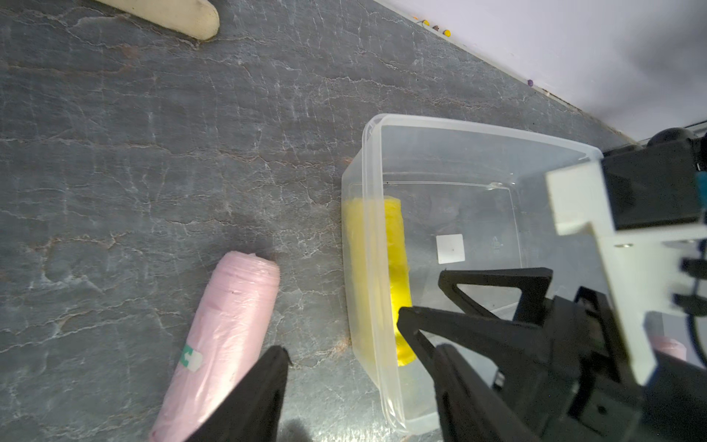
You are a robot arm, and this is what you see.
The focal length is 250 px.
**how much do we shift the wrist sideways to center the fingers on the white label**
Right: 0.114 meters

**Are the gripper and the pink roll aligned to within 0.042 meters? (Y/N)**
N

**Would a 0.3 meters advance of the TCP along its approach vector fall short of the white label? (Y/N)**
N

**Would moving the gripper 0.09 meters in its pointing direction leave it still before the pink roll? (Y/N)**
N

